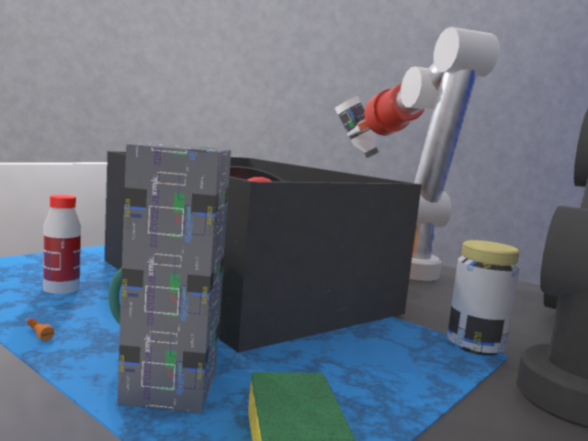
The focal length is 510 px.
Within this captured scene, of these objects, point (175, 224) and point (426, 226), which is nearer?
point (175, 224)

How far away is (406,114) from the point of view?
89.8 cm

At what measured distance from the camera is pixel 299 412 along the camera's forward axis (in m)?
0.34

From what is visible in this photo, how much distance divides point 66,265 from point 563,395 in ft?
1.79

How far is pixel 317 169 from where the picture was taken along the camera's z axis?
30.75 inches

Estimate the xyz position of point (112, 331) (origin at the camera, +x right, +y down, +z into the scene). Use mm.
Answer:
(-189, 115, 530)

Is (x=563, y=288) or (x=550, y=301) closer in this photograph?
(x=563, y=288)

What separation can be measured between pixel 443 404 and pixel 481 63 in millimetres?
513

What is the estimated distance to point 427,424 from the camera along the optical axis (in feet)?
1.34

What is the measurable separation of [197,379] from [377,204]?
1.001 ft

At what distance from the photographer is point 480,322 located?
1.805 feet

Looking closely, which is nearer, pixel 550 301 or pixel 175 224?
pixel 175 224

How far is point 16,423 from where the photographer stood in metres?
1.11

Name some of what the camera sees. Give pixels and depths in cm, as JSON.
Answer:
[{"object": "bottle", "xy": [62, 246], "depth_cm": 61.7}, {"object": "bolt", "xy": [41, 331], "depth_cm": 48.5}, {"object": "jar", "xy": [483, 297], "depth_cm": 54.6}]

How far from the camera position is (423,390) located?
46.6 cm

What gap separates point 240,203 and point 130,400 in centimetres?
20.0

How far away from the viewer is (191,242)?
0.37 metres

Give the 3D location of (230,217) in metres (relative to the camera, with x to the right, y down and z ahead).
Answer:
(-0.064, -0.003, 0.509)
